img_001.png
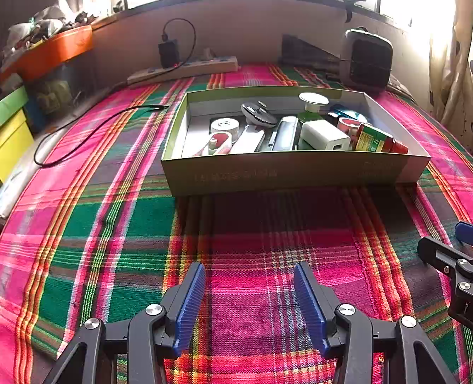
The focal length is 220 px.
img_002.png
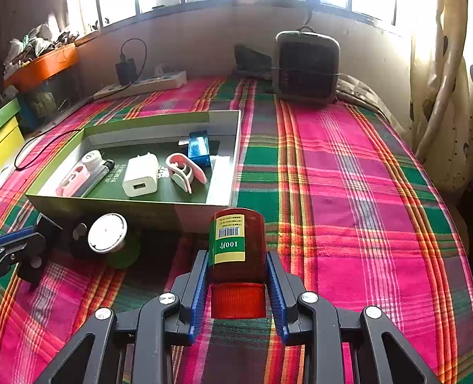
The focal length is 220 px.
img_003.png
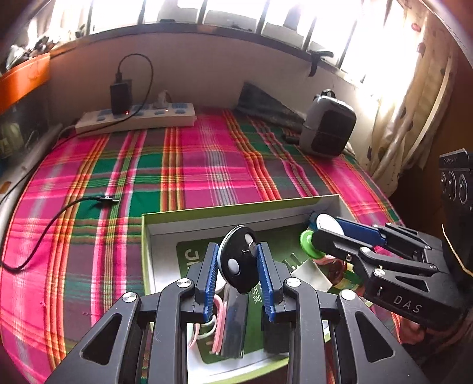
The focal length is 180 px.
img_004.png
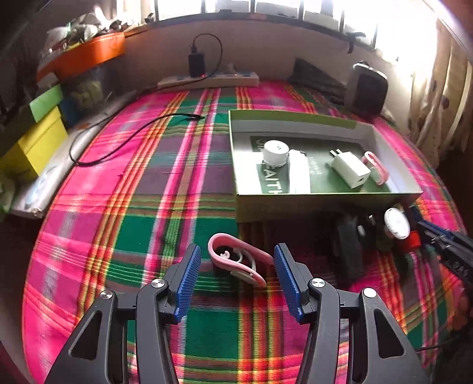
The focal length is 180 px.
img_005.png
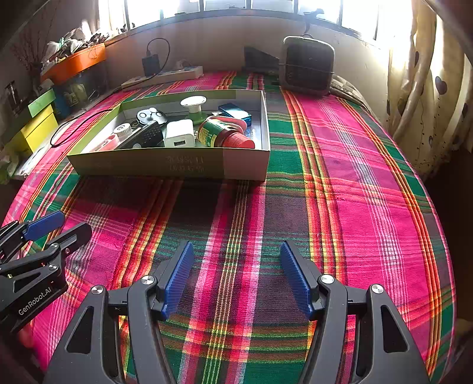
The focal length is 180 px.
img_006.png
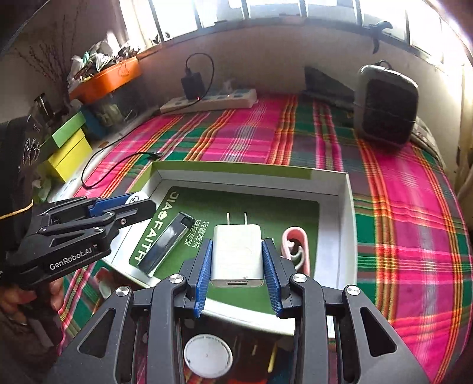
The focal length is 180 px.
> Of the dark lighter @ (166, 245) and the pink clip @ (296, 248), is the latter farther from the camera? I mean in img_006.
No
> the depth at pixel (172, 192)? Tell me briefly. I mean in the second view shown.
Looks like 20.0 cm.
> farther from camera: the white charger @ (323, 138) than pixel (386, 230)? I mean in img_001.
Yes
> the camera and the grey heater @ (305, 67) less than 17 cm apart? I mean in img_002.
No
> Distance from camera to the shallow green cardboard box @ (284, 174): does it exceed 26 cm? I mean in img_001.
No
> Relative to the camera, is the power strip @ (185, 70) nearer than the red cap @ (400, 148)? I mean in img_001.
No
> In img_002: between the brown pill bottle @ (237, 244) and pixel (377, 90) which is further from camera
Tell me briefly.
I'd go with pixel (377, 90).
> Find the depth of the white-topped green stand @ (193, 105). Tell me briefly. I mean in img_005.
Maybe 20.3 cm.
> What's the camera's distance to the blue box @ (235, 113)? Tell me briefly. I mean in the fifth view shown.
21.5 cm from the camera.
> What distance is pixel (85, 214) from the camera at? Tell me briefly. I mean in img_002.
15.8 cm from the camera.
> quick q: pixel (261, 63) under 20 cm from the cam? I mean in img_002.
No
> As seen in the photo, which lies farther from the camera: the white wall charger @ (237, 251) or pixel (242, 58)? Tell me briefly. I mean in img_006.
Pixel (242, 58) is further away.
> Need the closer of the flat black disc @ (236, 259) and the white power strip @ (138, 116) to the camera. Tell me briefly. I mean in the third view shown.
The flat black disc, by the look of it.
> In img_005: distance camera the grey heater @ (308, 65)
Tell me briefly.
I'd estimate 27.7 cm.
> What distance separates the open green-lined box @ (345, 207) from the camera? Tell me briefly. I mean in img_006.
The open green-lined box @ (345, 207) sits about 14.6 cm away.
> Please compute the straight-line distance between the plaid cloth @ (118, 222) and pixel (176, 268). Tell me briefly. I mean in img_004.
Approximately 10.8 cm.
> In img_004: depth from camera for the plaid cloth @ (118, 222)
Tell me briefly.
It's roughly 15.3 cm from the lens.
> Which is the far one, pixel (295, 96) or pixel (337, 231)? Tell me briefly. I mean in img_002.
Pixel (295, 96), it's more distant.
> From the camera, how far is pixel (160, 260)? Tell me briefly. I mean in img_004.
Around 13.3 cm.
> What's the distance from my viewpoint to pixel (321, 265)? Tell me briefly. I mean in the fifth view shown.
Around 11.5 cm.
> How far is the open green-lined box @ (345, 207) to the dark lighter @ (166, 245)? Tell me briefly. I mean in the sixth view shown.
I'd say 17.9 cm.
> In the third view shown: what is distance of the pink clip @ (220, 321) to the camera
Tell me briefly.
Close to 11.7 cm.
